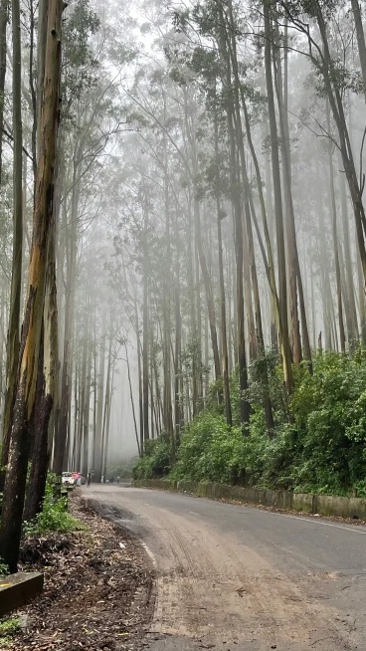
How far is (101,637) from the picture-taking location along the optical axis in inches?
161

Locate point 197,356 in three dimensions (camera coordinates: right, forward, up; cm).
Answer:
(65, 2670, -143)

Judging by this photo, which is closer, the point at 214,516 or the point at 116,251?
the point at 214,516

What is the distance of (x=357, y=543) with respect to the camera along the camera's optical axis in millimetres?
7191

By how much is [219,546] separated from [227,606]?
291cm

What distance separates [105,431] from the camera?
135ft

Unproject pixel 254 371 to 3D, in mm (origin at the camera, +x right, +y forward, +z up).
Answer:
(1992, 16459, -1300)

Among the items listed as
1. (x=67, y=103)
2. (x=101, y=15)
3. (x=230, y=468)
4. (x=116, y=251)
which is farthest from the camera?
(x=116, y=251)

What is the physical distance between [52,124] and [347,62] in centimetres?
2360

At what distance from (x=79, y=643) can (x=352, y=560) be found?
336 cm

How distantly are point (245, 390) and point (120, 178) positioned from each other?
56.6 feet

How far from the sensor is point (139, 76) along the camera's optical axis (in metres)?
26.7

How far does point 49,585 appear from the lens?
5.69 m

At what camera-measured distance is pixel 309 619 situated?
4.26m

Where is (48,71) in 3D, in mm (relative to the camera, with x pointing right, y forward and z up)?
(-1512, 6513, 2850)

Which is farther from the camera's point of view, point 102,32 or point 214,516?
point 102,32

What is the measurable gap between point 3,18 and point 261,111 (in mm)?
10614

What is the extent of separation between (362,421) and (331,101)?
7.13 m

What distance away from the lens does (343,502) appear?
35.2ft

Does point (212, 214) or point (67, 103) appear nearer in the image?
point (67, 103)

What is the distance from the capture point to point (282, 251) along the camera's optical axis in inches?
603

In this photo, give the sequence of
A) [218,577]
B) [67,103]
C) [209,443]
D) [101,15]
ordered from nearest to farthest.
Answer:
[218,577]
[67,103]
[209,443]
[101,15]

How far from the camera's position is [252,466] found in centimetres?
1560
